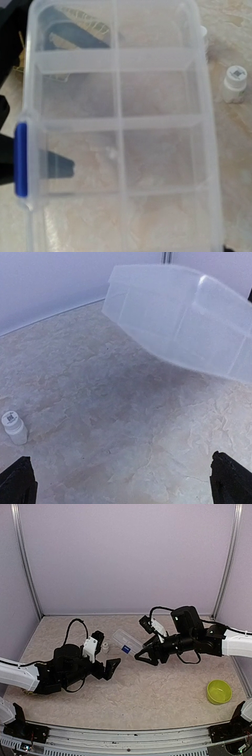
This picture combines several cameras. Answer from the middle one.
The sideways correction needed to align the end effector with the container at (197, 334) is 1.6 cm right.
